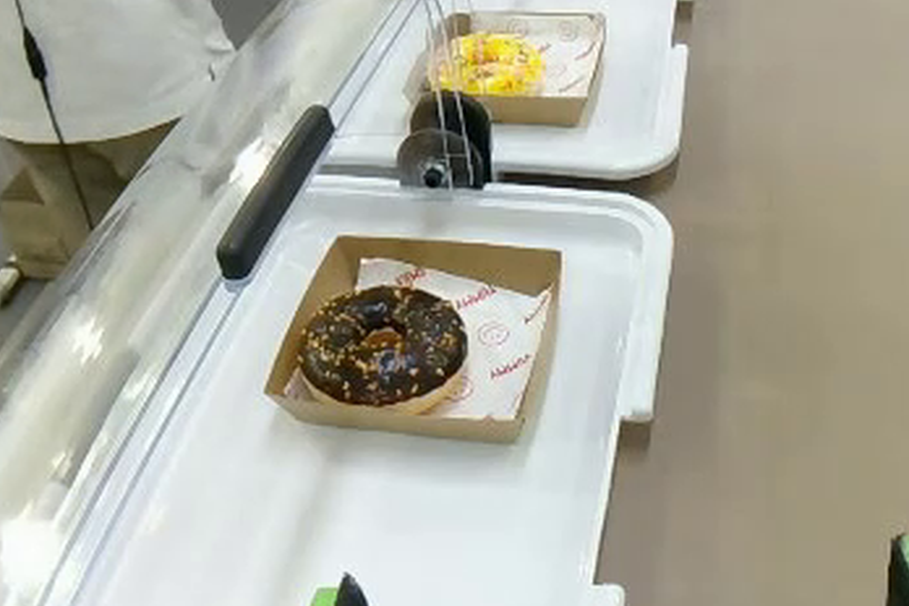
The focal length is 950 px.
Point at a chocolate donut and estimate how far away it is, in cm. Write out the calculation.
Location: (380, 348)
Opposite edges: (304, 338), (465, 356)
Apparent span = sqrt((465 - 304)**2 + (356 - 338)**2) = 162 px
Real span ~ 9.1 cm
Distance from the camera = focal length * real span / apparent span = 950 * 9.1 / 162 = 53.4 cm
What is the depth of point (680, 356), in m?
0.54
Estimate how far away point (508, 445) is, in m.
0.49
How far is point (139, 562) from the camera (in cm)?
44.3
